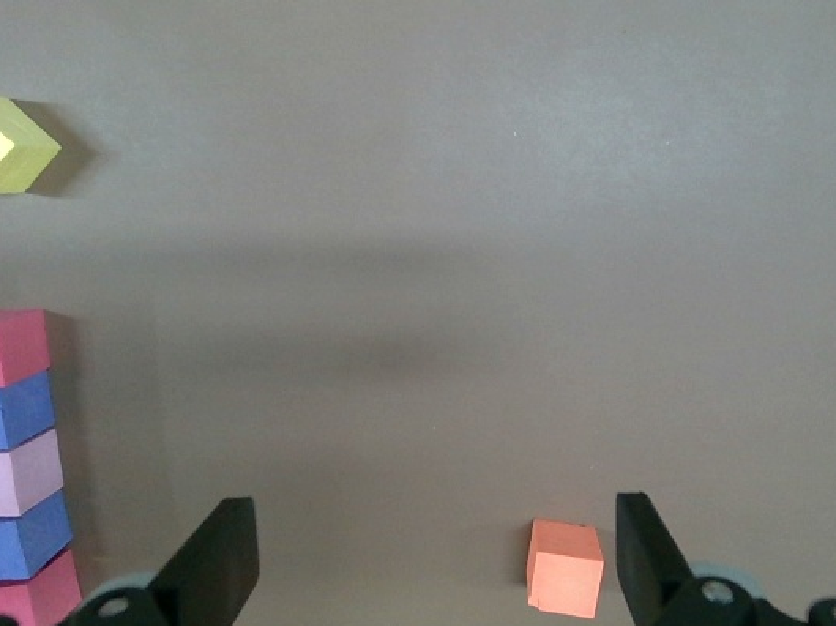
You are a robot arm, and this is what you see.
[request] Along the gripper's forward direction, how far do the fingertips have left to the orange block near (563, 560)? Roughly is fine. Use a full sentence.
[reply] In the pointing direction, the distance still to close between the jaws and the orange block near (563, 560) is 0.36 m.
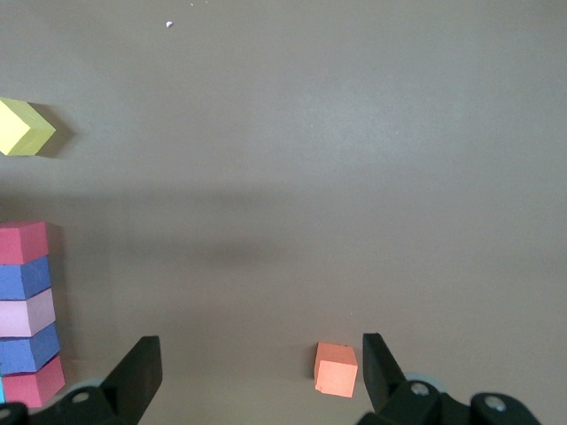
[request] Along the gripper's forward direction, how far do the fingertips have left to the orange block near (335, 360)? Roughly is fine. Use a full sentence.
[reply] In the pointing direction, the distance still to close between the jaws and the orange block near (335, 360) is 0.37 m.
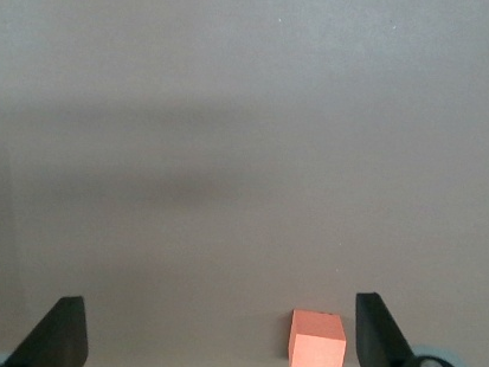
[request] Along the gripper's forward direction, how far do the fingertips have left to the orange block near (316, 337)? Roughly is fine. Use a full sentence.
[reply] In the pointing direction, the distance still to close between the jaws and the orange block near (316, 337) is 0.36 m.
